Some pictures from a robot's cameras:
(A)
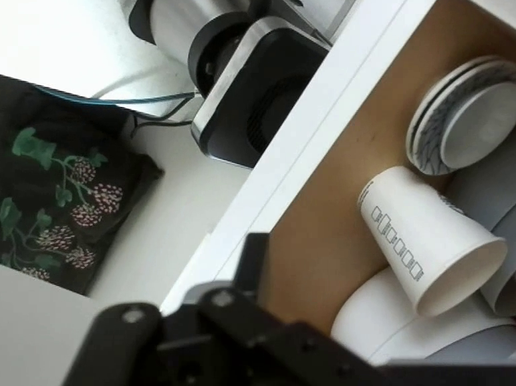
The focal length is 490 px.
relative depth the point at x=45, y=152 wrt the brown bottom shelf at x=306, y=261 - 0.797 meters
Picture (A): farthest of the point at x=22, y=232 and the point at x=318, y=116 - The point at x=22, y=232
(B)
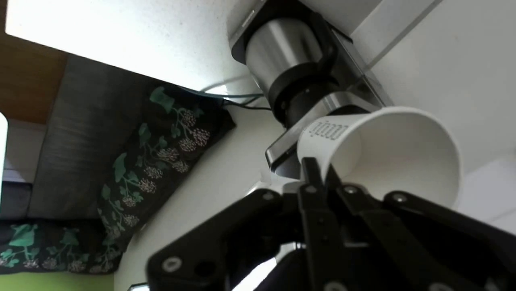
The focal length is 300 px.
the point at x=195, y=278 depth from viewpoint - 0.085 meters
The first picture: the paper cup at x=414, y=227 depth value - 0.321 meters
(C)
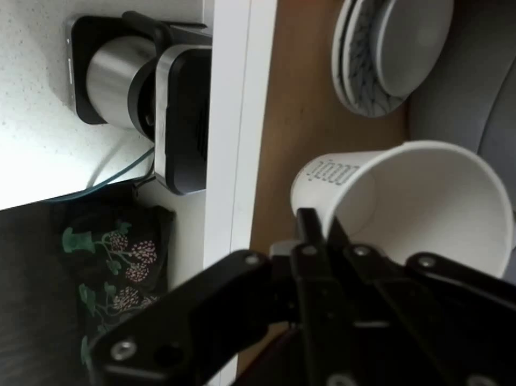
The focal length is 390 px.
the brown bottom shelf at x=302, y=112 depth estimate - 0.236 meters
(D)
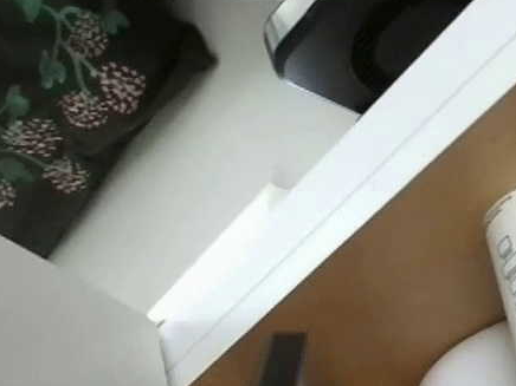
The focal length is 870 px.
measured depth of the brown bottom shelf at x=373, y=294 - 0.475 meters
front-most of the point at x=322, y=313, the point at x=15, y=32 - The point at x=322, y=313
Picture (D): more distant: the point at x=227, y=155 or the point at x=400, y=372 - The point at x=227, y=155
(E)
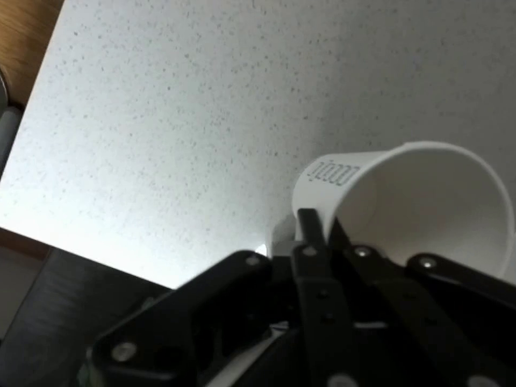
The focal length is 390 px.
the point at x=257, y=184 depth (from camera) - 0.497 meters
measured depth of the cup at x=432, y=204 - 0.198 meters
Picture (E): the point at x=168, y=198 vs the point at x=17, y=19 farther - The point at x=17, y=19
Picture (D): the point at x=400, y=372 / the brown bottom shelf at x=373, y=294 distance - 0.125 meters
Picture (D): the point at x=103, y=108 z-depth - 1.279 meters
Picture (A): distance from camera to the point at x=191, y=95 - 0.859 meters
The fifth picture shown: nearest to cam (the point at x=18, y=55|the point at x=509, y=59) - The point at x=509, y=59
